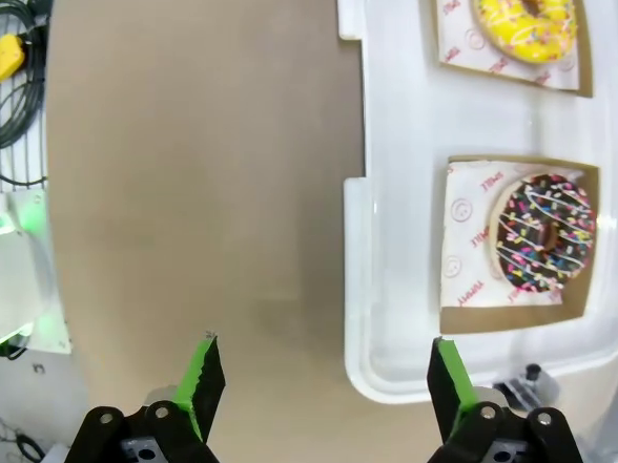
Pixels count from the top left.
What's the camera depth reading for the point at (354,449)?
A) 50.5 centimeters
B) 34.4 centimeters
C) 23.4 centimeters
B) 34.4 centimeters
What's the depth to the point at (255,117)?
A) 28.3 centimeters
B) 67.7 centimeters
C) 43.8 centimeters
A) 28.3 centimeters
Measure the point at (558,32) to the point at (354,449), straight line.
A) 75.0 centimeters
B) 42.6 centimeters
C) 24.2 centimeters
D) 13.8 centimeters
B) 42.6 centimeters
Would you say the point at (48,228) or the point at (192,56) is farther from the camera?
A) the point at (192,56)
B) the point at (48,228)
B) the point at (48,228)
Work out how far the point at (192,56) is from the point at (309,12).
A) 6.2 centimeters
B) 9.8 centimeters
B) 9.8 centimeters
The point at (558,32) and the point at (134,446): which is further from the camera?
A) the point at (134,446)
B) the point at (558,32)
B) the point at (558,32)
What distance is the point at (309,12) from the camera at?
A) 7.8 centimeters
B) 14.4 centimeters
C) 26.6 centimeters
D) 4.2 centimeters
C) 26.6 centimeters
